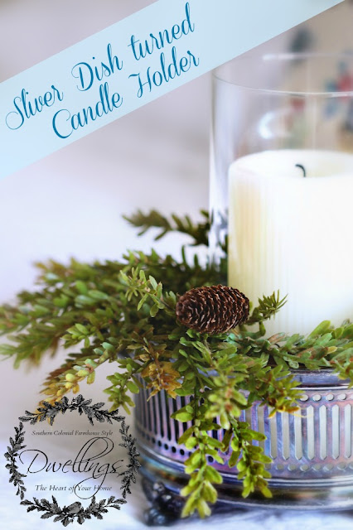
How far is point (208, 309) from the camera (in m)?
0.602
